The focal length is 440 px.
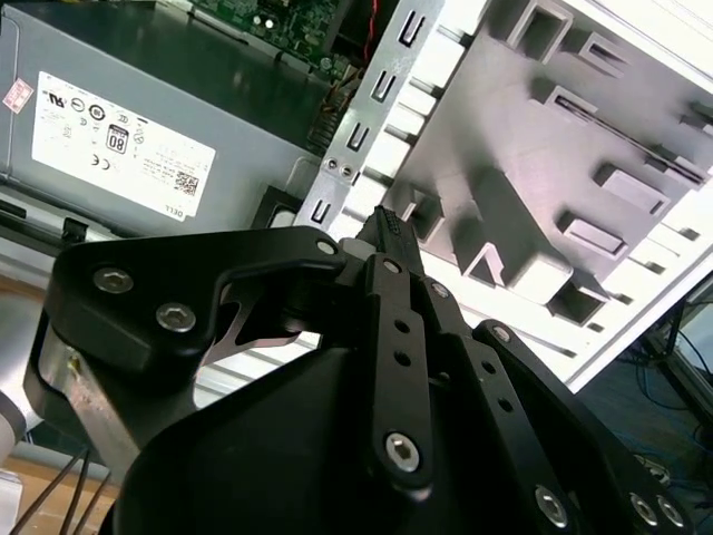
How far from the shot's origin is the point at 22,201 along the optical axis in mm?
205

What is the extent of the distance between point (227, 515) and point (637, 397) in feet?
6.326

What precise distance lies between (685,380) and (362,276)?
4.163 ft

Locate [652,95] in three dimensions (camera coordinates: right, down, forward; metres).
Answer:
(0.216, -0.123, 0.318)

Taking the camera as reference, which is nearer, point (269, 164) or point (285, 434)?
point (285, 434)

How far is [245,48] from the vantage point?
1.001 feet

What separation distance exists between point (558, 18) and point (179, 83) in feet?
0.733

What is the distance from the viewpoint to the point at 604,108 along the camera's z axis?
1.064 feet

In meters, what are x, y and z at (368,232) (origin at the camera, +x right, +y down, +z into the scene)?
(0.005, -0.011, 0.159)

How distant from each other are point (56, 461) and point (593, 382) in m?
1.597

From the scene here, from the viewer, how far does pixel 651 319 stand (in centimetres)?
43.5

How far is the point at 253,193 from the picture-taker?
0.208 m

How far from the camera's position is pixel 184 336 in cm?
7.4

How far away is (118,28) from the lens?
211 millimetres

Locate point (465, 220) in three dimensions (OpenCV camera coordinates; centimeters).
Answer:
(9.4, -3.7, 37.8)

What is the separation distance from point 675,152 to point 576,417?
1.103 ft

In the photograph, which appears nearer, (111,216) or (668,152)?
(111,216)

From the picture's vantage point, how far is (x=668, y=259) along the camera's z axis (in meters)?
0.398

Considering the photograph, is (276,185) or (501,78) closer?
(276,185)

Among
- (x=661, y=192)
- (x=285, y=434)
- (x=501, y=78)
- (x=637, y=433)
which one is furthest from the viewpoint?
(x=637, y=433)

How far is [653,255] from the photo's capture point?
39.6cm

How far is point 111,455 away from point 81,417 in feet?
0.038

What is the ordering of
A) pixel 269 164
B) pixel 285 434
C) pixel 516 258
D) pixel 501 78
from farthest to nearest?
pixel 501 78, pixel 516 258, pixel 269 164, pixel 285 434
